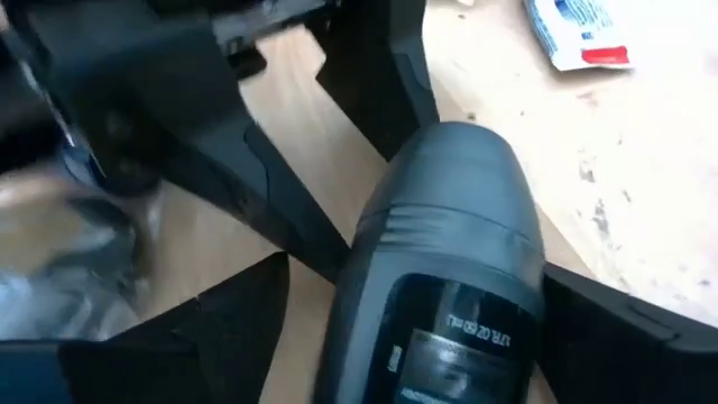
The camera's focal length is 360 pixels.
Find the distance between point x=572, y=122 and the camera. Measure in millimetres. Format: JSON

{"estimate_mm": 122}

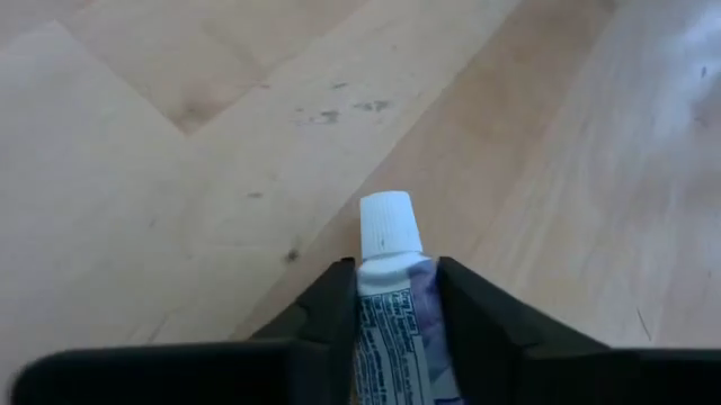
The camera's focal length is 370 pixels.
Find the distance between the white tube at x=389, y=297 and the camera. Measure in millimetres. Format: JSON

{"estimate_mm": 87}

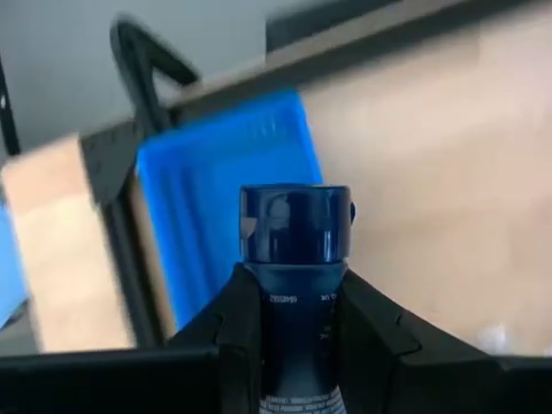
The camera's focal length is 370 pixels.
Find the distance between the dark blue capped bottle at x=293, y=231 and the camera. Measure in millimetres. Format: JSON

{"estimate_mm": 84}

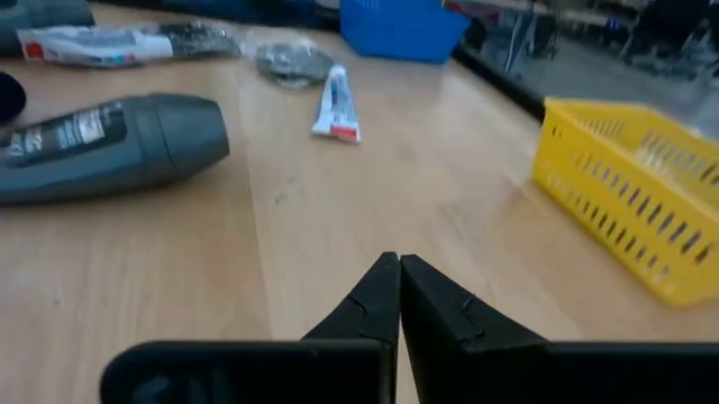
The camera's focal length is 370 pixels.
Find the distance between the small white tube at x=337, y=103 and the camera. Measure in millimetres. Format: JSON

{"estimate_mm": 297}

